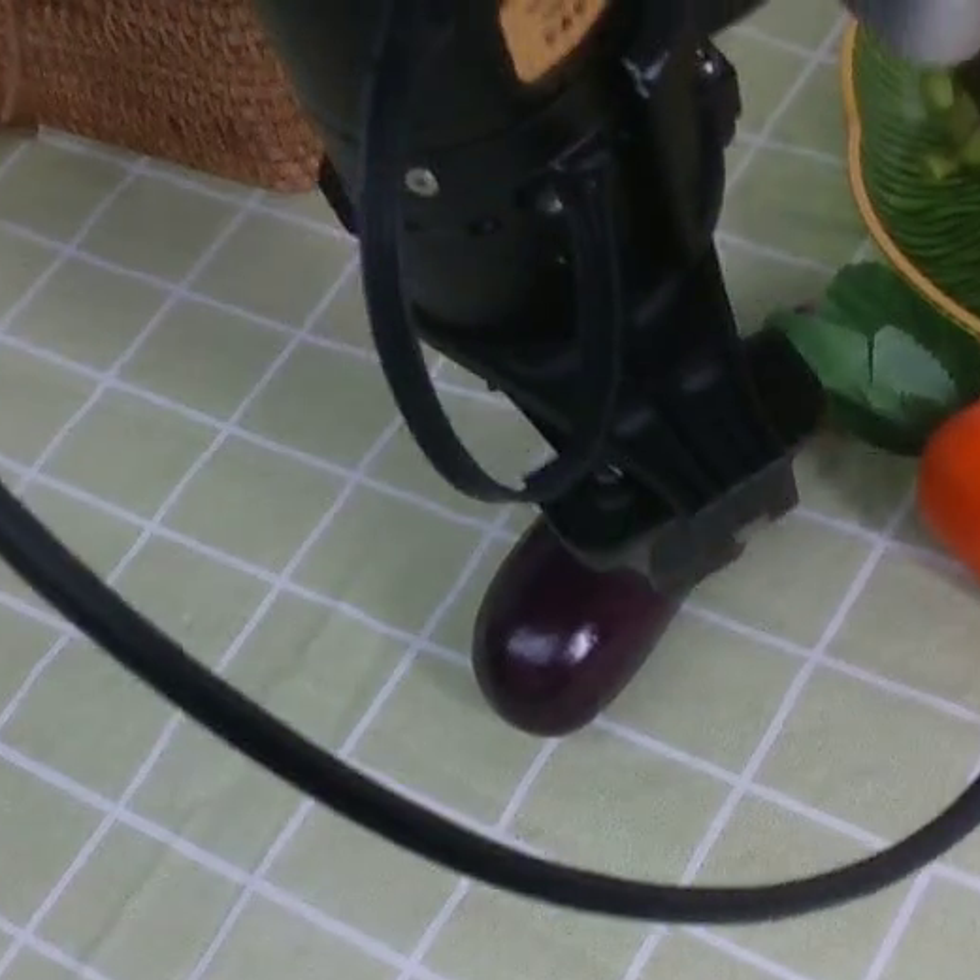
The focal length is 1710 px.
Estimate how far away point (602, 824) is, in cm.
42.2
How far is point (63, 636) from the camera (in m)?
0.491
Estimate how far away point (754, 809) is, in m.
0.416
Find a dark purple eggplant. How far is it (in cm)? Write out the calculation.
Position in the image: (573, 619)
Opposite edges: (484, 597), (629, 681)
Span in pixels = √((629 − 484)² + (681 − 597)²) = 168 px
Real span ≈ 4.1 cm
Distance = focal length × real span ÷ span in pixels = 1710 × 4.1 ÷ 168 = 41.7 cm
